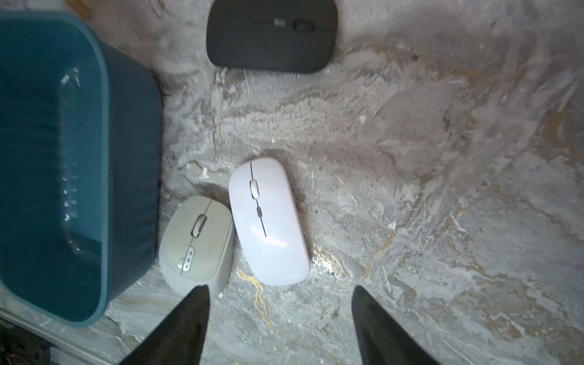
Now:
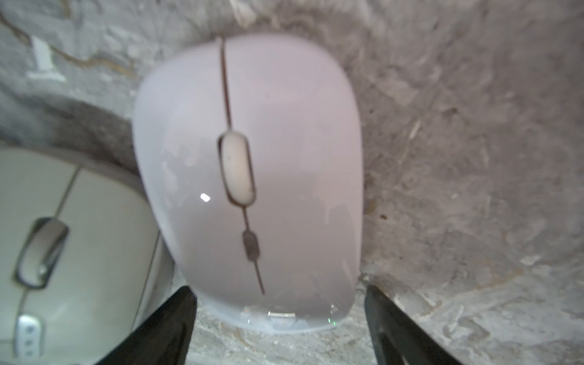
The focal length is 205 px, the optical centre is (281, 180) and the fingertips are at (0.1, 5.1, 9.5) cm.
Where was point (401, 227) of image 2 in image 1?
[325, 215]
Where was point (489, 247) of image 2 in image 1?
[368, 220]
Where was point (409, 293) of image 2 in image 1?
[349, 259]
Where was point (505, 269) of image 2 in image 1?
[385, 234]
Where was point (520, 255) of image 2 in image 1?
[386, 223]
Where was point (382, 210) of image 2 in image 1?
[314, 208]
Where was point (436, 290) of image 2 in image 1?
[361, 254]
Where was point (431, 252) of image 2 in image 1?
[344, 227]
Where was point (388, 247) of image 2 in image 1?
[325, 228]
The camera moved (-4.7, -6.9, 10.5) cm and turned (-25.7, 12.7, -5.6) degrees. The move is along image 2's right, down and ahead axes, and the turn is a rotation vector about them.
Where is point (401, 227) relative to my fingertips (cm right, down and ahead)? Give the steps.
Match in image 1: (325, 215)
Lens distortion: small
Corrected for the turn = (325, 215) rotated by (25.7, -12.7, 5.6) degrees = (280, 123)
Shift in x = 280 - 401 = -121 px
Pixels from centre = 280 - 281 = -1 px
Depth = (focal length · move right - pixels from centre · move ahead) / shift = (205 · (-4.7) - (-1) · 10.5) / (-121) = (-963.5 - (-10.5)) / (-121) = -953 / (-121) = 7.9 cm
Right of the camera = (x - centre x) · depth / focal length = (401 - 281) · 7.9 / 205 = 4.6 cm
Down from the camera = (y - centre y) · depth / focal length = (227 - 180) · 7.9 / 205 = 1.8 cm
From the fingertips = (right, down, depth) - fingertips = (4.6, 1.8, 7.9) - (0.1, 5.1, 9.5) = (4.5, -3.3, -1.6) cm
Between the fingers? no
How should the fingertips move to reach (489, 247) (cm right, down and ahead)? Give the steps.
Match in image 1: (368, 220)
Lens distortion: small
Corrected for the turn = (368, 220) rotated by (25.7, -12.7, 5.6) degrees = (319, 132)
Shift in x = 319 - 489 = -170 px
Pixels from centre = 319 - 281 = 38 px
Depth = (focal length · move right - pixels from centre · move ahead) / shift = (205 · (-4.7) - 38 · 10.5) / (-170) = (-963.5 - 399) / (-170) = -1362.5 / (-170) = 8.0 cm
Right of the camera = (x - centre x) · depth / focal length = (489 - 281) · 8.0 / 205 = 8.1 cm
Down from the camera = (y - centre y) · depth / focal length = (247 - 180) · 8.0 / 205 = 2.6 cm
From the fingertips = (right, down, depth) - fingertips = (8.1, 2.6, 8.0) - (0.1, 5.1, 9.5) = (8.0, -2.5, -1.5) cm
Between the fingers? no
